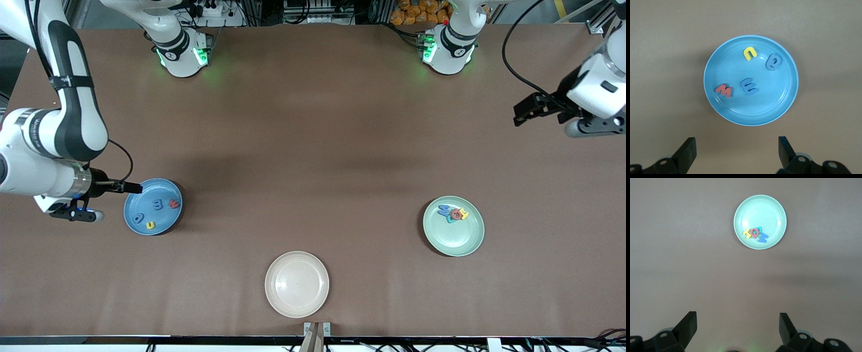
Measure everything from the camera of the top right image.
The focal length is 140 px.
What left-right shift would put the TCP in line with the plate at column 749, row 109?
1.9 cm right
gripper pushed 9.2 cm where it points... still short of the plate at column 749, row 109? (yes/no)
yes
